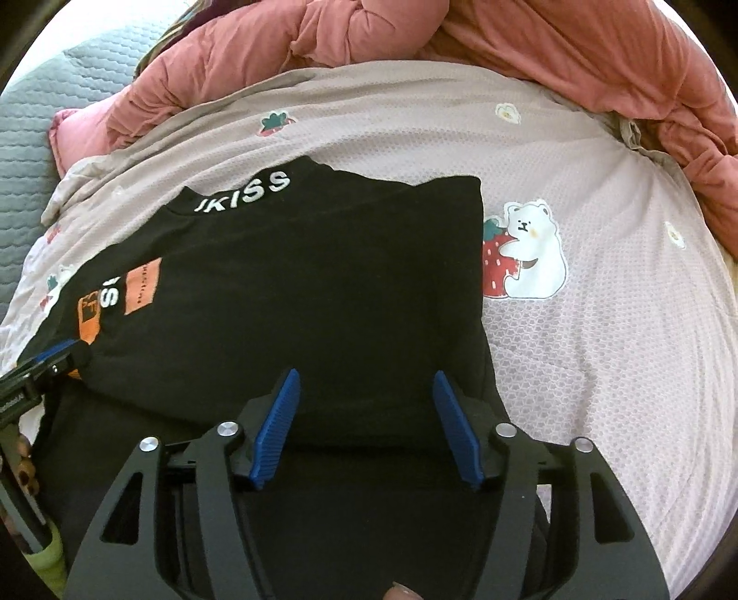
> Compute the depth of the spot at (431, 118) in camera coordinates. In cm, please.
roughly 25.3 centimeters
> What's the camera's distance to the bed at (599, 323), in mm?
roughly 129 millimeters
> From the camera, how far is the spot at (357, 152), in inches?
roughly 8.9 inches
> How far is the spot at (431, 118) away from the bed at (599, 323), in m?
roughly 0.256 meters
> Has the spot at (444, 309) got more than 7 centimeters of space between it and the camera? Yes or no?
yes
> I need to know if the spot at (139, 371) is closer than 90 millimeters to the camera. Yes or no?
no
